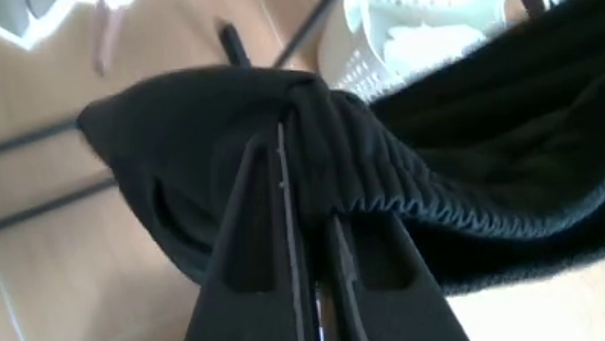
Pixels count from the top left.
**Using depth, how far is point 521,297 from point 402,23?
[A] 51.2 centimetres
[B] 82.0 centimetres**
B

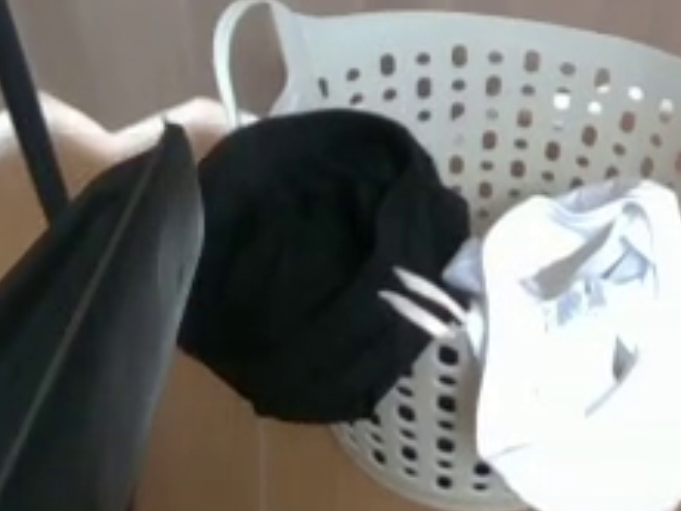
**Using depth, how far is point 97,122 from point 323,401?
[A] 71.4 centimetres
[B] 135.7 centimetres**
A

